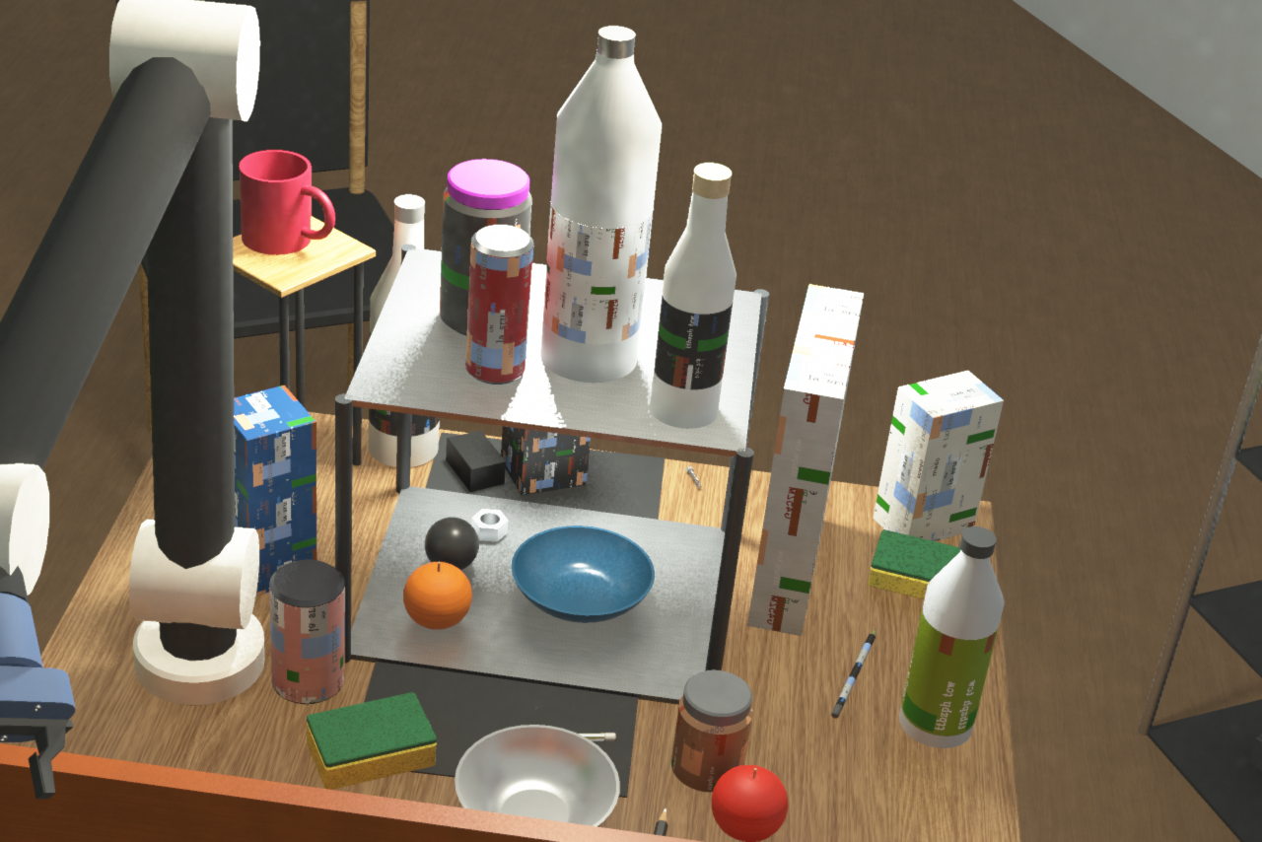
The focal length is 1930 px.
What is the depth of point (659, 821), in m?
1.661
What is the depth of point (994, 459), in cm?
376.1
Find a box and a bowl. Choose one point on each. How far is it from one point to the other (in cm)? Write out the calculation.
Box: at (276, 478), depth: about 181.5 cm
Bowl: at (538, 776), depth: about 169.5 cm
Offset across the image: about 36.1 cm
Depth offset = 181.5 - 169.5 = 12.0 cm
Straight-line distance = sqrt(offset across the image^2 + depth offset^2) = sqrt(36.1^2 + 12.0^2) = 38.0 cm
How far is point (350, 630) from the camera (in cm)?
179.3
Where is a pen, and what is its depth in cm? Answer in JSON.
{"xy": [853, 675], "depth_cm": 184.6}
